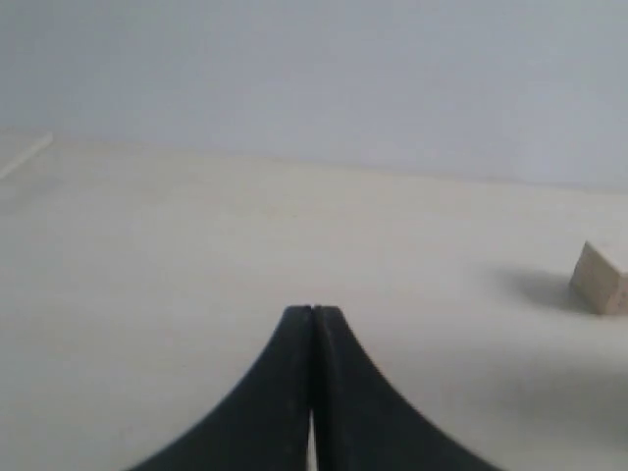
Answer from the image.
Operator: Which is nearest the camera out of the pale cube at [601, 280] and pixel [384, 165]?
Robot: The pale cube at [601, 280].
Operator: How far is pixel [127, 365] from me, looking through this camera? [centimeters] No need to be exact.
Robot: 36 cm.
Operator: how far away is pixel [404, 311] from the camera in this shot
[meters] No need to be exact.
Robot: 0.44 m.
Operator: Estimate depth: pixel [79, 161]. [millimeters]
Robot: 640 mm.
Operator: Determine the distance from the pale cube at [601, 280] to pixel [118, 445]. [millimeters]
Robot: 429 mm.
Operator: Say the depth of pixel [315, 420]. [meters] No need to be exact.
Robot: 0.10 m.
